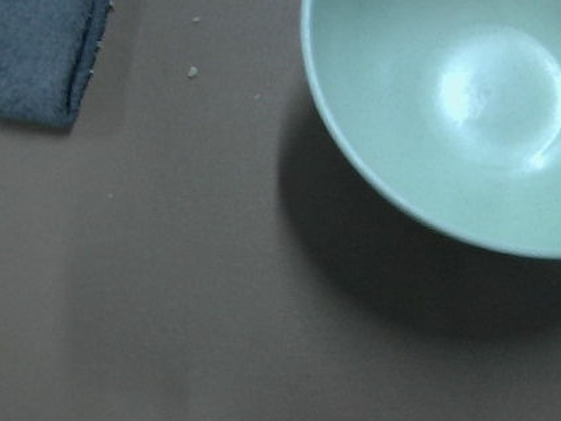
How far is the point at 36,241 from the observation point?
226mm

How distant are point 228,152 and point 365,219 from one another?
5.6cm

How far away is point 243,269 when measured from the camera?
0.718ft

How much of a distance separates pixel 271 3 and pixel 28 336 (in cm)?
15.2

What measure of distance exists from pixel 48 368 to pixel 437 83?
17.0 centimetres

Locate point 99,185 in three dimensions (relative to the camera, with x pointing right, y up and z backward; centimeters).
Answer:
(-6.6, 0.9, -22.8)

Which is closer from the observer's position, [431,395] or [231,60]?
[431,395]

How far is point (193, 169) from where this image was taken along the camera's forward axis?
0.746 ft

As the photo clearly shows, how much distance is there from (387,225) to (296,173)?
0.04m

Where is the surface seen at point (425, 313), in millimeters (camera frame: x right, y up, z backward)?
(50, -36, -212)

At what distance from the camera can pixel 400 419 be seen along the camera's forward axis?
0.20 metres

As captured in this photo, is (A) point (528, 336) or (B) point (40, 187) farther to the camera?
(B) point (40, 187)

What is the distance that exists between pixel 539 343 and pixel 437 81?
0.320 feet

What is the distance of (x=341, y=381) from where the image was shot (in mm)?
209

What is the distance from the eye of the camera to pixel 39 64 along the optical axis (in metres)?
0.23

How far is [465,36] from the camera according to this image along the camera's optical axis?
8.76 inches

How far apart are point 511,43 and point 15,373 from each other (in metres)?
0.21

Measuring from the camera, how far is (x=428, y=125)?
21.7cm

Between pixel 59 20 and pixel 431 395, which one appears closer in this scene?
pixel 431 395

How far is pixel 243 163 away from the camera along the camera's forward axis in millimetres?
227

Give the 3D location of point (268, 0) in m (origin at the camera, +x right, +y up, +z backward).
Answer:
(-0.005, 0.081, -0.238)
